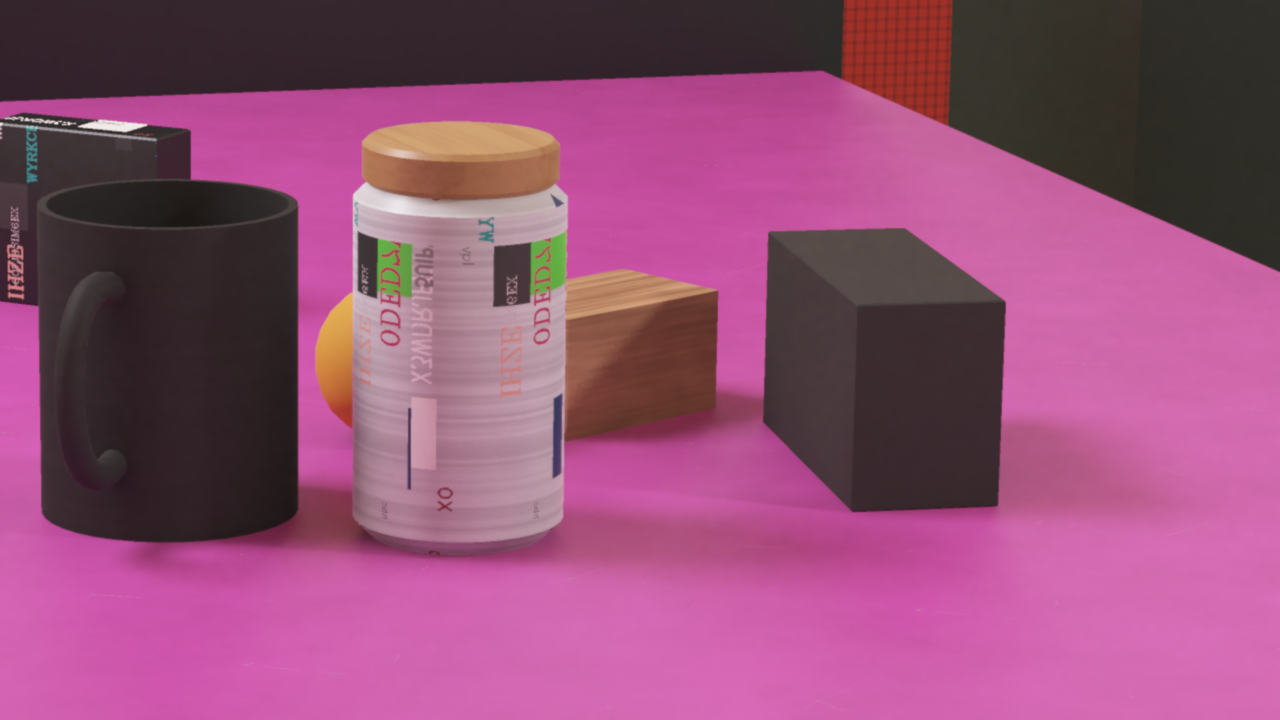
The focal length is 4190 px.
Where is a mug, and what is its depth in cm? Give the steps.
Location: (168, 359)
Edge pixels: (39, 361), (297, 361)
Size in the image = 297 - 39 = 258 px
Actual size ≈ 8.7 cm
Distance from the camera = focal length * actual size / size in the image = 4190 * 8.7 / 258 = 141.3 cm
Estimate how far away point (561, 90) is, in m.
2.306
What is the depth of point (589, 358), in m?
1.550
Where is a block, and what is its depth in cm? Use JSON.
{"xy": [884, 368], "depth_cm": 145.0}
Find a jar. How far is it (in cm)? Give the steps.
Location: (459, 337)
Edge pixels: (459, 554), (460, 122)
Size in the image = sqrt((460 - 459)^2 + (554 - 122)^2) = 432 px
Actual size ≈ 14.5 cm
Distance from the camera = focal length * actual size / size in the image = 4190 * 14.5 / 432 = 140.6 cm
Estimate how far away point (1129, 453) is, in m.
1.547
